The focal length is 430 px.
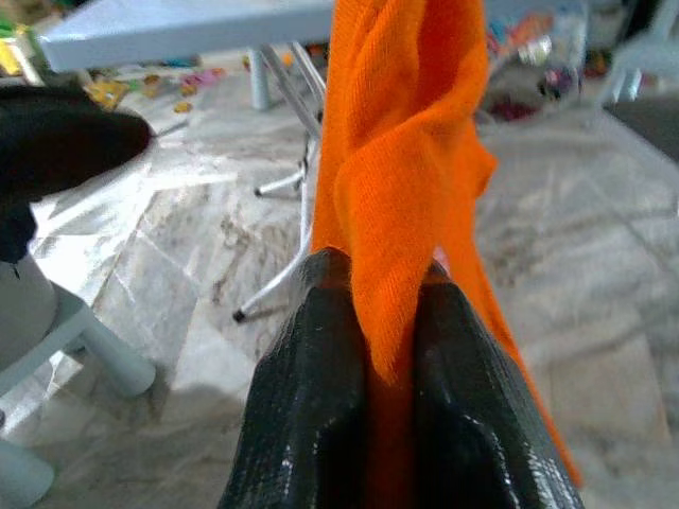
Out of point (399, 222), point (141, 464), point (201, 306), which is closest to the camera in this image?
point (399, 222)

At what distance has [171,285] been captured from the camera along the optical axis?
3.957ft

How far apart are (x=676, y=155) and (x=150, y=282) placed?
49.61 inches

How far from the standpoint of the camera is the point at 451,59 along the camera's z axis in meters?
0.08

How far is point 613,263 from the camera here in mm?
1127

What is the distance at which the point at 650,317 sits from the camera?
996 mm

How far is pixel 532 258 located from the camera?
1.17 m

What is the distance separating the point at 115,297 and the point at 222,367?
42.8cm

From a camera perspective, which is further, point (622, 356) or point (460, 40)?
point (622, 356)

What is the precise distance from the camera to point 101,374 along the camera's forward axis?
3.325 feet

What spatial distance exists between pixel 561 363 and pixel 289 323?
3.337ft

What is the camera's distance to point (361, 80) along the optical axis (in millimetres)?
76

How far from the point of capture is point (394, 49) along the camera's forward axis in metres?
0.07

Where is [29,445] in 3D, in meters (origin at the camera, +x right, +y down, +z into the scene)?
(-0.649, 0.412, 0.909)

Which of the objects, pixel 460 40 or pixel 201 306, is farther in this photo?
pixel 201 306

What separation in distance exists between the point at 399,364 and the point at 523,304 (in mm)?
1090

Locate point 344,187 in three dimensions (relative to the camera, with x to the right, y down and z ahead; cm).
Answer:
(0.1, -1.1, 7.4)

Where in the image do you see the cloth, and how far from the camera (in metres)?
[398,159], 0.069 metres
